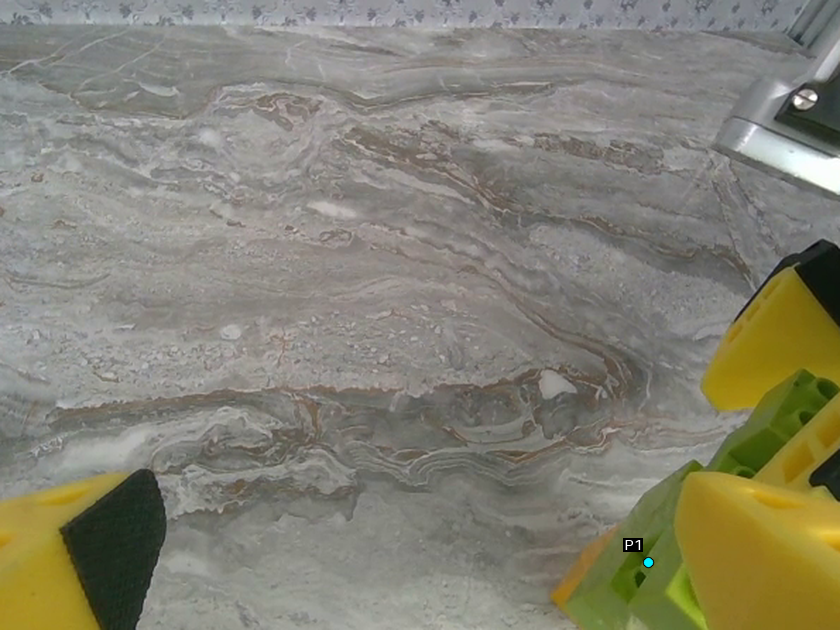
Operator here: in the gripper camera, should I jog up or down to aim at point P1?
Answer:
Down.
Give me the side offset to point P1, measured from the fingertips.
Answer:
Right 65 millimeters.
